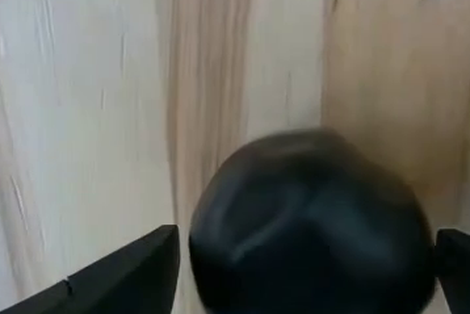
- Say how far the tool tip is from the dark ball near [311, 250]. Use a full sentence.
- The dark ball near [311, 250] is located 27 millimeters from the end effector's fingertips.
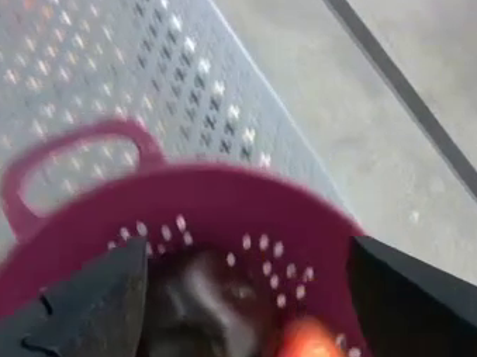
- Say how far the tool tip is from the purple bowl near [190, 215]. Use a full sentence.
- The purple bowl near [190, 215] is located 56 millimeters from the end effector's fingertips.
